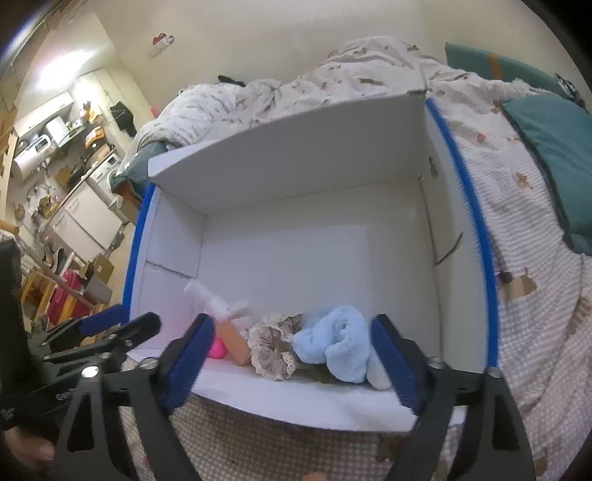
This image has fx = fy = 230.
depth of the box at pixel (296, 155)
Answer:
Roughly 0.222 metres
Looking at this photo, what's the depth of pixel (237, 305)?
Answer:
Roughly 0.271 metres
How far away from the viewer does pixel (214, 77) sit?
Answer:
Roughly 1.110 metres
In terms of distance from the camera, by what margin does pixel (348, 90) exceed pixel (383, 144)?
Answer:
Roughly 0.514 metres
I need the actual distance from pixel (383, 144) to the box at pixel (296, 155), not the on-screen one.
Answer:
Roughly 0.091 metres
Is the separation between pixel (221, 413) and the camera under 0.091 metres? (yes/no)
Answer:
No
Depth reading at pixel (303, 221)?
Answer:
Roughly 0.277 metres
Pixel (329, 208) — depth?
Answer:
Roughly 0.268 metres
